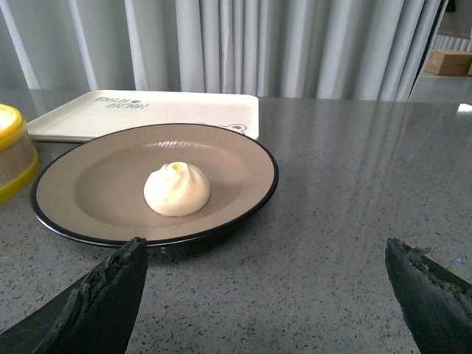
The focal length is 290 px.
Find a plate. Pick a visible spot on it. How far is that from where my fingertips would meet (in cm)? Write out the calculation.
Where the fingertips would meet: at (259, 246), depth ≈ 10.0 cm
Plate: at (87, 195), depth ≈ 27.7 cm
Ahead = object depth - fingertip depth = 27.7 - 10.0 = 17.7 cm
Right of the fingertips ≈ -14.9 cm
Down from the fingertips ≈ -0.8 cm
Total distance = sqrt(ahead^2 + right^2 + down^2) = sqrt(17.7^2 + (-14.9)^2 + (-0.8)^2) = 23.2 cm
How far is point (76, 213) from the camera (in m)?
0.232
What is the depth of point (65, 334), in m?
0.060
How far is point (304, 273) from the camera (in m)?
0.234
